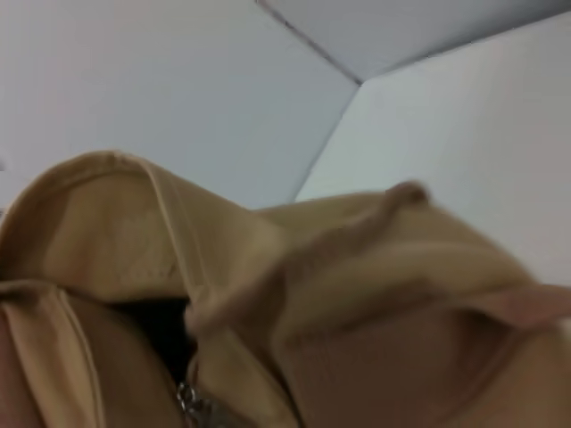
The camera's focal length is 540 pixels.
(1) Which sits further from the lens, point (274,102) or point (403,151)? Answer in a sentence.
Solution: For point (403,151) versus point (274,102), the deeper object is point (274,102).
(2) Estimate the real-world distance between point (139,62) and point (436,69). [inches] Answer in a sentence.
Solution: In the real scene, point (139,62) and point (436,69) are separated by 16.0in, point to point.
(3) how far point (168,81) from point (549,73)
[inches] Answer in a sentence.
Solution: Point (549,73) lies at a distance from point (168,81) of about 20.0in.
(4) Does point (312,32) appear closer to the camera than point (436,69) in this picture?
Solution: no
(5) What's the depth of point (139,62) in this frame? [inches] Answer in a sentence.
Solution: The distance from the camera to point (139,62) is 30.3in.
